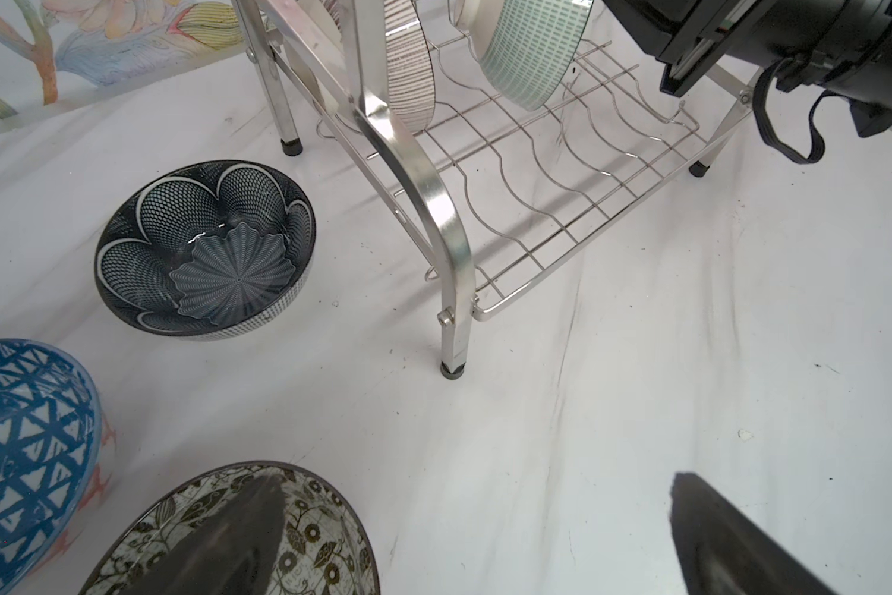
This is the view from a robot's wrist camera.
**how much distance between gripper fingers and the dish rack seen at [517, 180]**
approx. 29.9 cm

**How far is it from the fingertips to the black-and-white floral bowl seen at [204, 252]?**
approx. 26.5 cm

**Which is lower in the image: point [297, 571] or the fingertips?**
point [297, 571]

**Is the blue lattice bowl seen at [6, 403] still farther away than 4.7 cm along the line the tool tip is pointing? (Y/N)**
Y

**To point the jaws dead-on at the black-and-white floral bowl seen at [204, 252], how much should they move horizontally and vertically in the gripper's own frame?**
left: 18.3 cm and down: 2.4 cm

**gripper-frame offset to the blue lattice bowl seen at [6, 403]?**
left: 24.8 cm, down: 6.6 cm and forward: 10.2 cm

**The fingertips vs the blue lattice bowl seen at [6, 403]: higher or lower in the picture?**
lower

